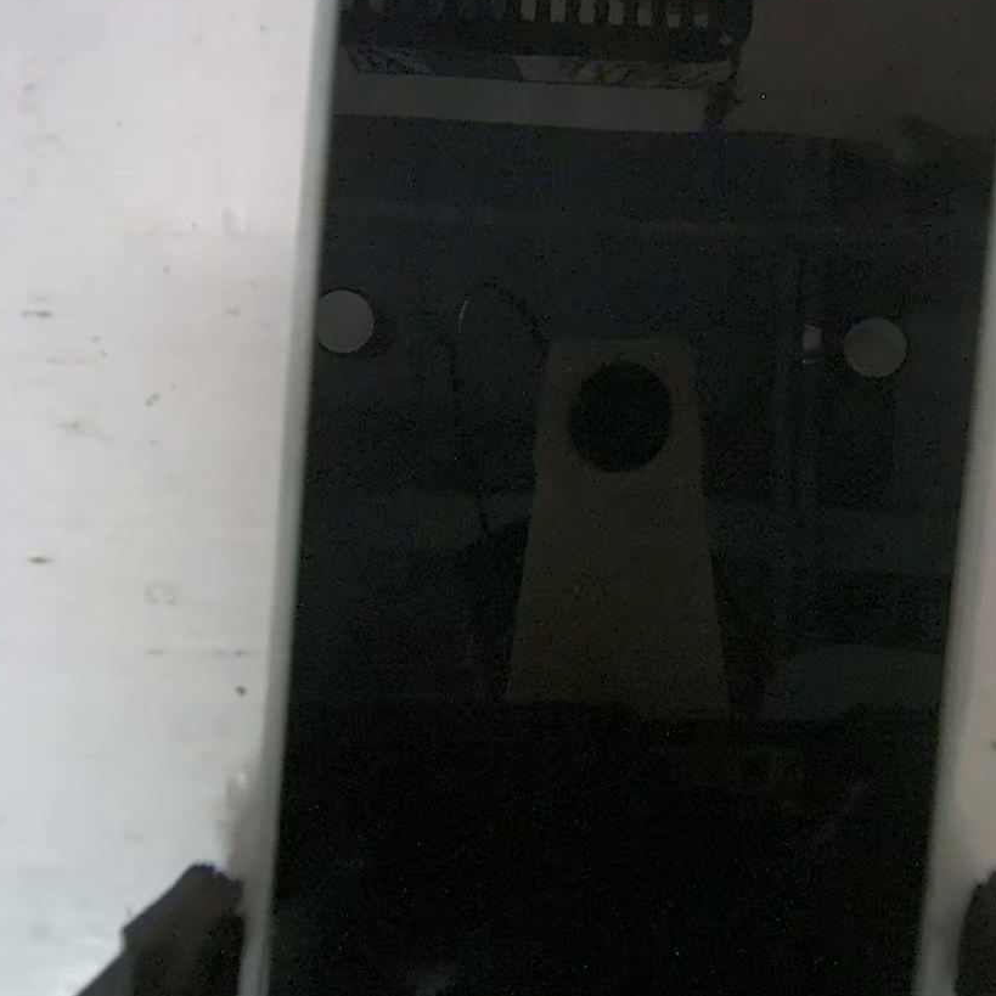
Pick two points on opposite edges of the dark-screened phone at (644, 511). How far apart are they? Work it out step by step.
True size ~ 7.3 cm
Endpoints: (300, 481), (959, 539)
Size in pixels = sqrt((959 - 300)**2 + (539 - 481)**2) = 662 px
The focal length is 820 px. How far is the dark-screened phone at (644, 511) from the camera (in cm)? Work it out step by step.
Depth = focal length * true size / size in pixels = 820 * 7.3 / 662 = 9.0 cm
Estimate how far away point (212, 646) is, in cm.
9.7
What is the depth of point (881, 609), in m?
0.09
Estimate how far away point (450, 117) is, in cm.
8.9
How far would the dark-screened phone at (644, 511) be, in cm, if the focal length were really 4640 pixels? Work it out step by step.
Depth = focal length * true size / size in pixels = 4640 * 7.3 / 662 = 51.2 cm
